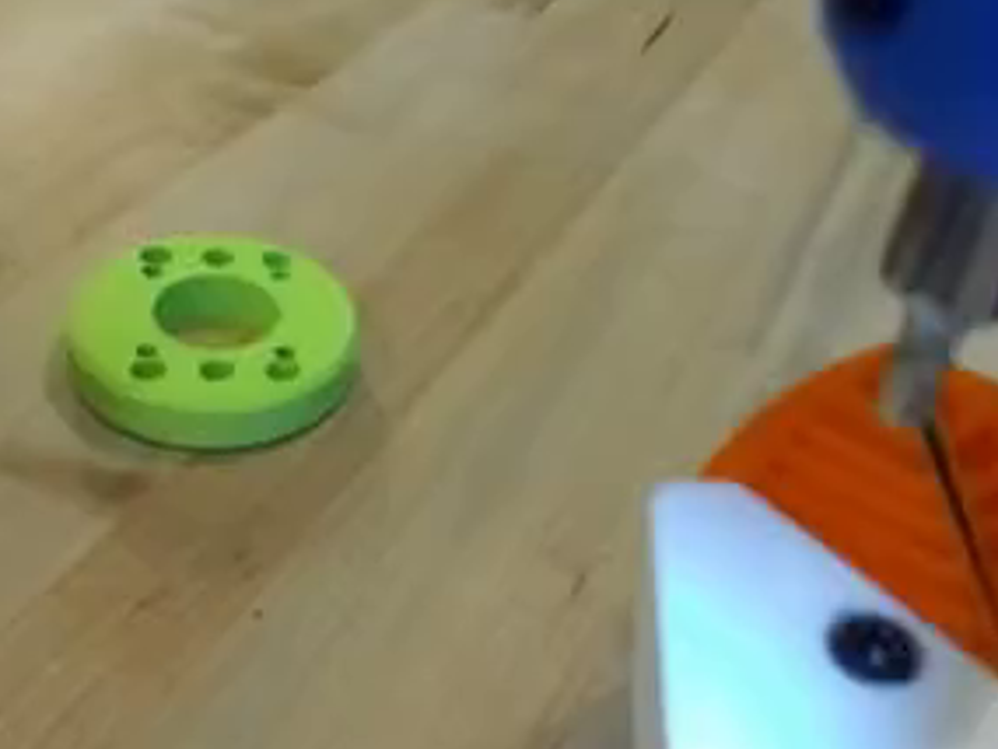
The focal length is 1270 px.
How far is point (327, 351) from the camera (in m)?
0.394
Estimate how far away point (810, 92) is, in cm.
65.3
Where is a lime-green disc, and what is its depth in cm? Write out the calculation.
Pixel: (215, 316)
Endpoints: (68, 343), (355, 343)
Apparent span = 355 - 68 = 287 px
Physical span ≈ 8.4 cm
Distance from the camera = focal length × physical span / apparent span = 1270 × 8.4 / 287 = 37.2 cm
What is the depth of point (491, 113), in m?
0.573
